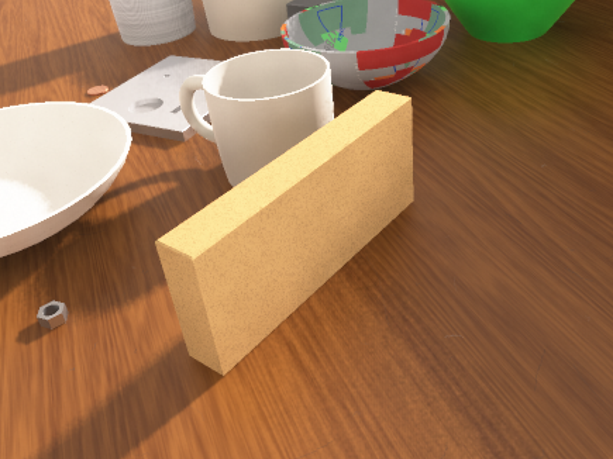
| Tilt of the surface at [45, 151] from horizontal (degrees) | 32 |
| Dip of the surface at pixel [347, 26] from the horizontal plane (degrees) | 55 |
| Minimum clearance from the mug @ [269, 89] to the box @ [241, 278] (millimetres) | 37 |
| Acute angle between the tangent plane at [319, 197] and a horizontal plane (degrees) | 90 |
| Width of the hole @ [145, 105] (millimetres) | 29 |
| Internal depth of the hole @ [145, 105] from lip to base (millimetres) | 5 |
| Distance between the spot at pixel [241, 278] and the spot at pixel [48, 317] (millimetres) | 115 |
